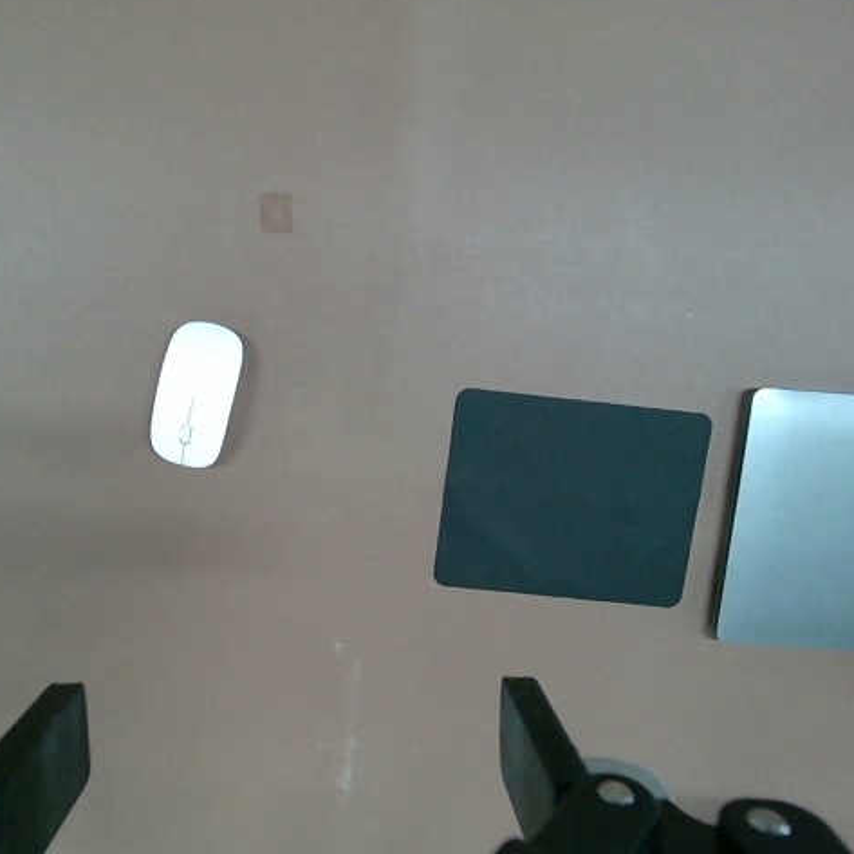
Please report the distance between the lens and the mouse at pixel (201,367). Say it as you would aloud. Twenty-one inches.
How much should the claw move across and up or down to aim at the mouse at pixel (201,367)? Say it as you would aloud. Four inches to the left, three inches up.
